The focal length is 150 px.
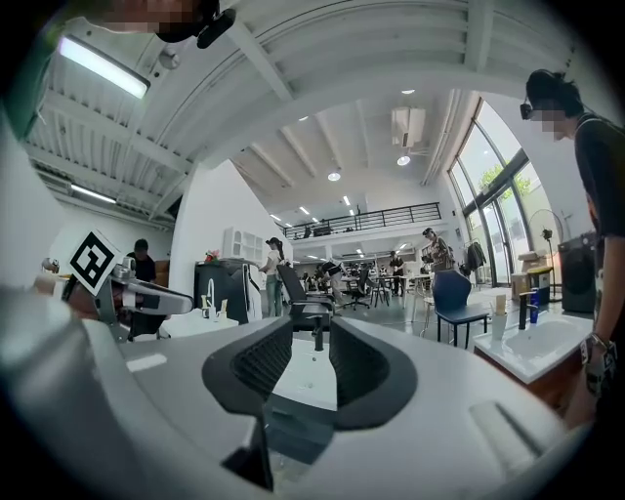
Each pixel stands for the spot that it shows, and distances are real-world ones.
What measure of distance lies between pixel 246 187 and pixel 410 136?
203.96 inches

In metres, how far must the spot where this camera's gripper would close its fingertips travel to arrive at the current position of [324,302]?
1.105

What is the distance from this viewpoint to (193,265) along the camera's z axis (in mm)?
1476

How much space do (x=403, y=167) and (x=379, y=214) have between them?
2.542 m

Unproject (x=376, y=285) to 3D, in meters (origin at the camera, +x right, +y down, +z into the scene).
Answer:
(1.613, 0.985, 3.334)

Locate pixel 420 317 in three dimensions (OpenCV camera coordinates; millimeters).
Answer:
(1862, 1228, 2001)

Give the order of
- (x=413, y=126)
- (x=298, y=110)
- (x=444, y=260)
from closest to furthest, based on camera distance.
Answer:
(x=298, y=110) → (x=444, y=260) → (x=413, y=126)

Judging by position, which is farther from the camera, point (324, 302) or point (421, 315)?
point (421, 315)

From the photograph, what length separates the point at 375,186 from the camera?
610.8cm

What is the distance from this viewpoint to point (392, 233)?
215.48 inches

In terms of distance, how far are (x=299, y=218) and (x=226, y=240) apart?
18.173 ft

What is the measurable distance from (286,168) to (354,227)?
4166mm

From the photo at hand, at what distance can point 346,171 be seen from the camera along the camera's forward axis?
655.4 cm

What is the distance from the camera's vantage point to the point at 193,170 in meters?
1.592

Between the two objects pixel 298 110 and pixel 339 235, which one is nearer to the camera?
pixel 298 110

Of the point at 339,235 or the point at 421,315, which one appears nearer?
the point at 421,315

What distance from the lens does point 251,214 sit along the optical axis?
3.579m

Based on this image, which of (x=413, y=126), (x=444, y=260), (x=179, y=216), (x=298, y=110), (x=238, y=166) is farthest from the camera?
(x=238, y=166)

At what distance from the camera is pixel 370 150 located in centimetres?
518.9

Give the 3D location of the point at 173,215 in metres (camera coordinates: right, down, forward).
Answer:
(-3.226, -0.702, 2.734)

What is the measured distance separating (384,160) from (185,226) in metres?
7.171

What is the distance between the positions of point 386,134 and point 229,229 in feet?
19.803

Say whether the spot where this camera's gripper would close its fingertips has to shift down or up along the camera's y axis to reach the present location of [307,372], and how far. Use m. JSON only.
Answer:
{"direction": "down", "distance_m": 0.468}

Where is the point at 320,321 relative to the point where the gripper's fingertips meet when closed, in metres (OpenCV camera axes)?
(0.062, 0.328, 0.577)

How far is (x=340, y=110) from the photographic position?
3755 millimetres

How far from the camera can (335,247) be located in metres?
6.823

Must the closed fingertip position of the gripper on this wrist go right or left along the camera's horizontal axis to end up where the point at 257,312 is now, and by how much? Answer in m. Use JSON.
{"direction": "left", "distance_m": 0.634}
